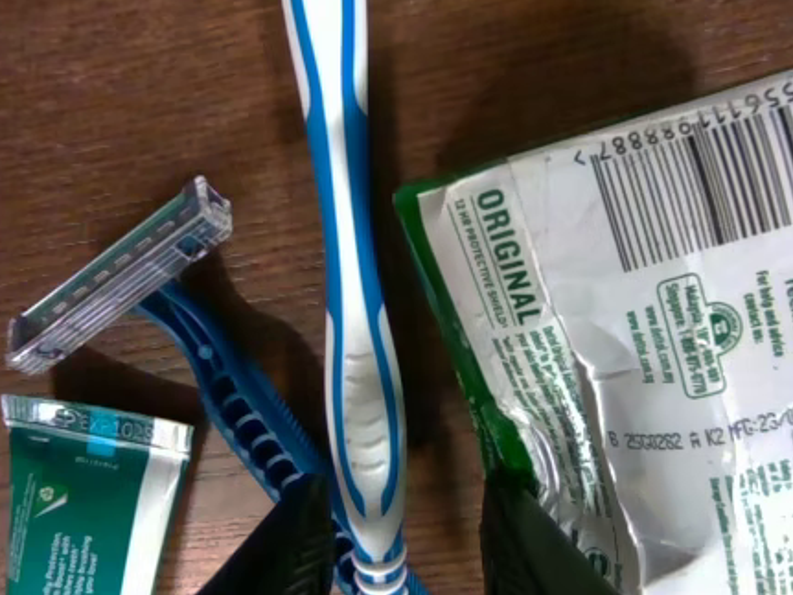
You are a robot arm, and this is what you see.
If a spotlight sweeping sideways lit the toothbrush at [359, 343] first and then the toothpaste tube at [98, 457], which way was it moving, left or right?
left
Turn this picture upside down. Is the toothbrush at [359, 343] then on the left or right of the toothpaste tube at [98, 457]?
left
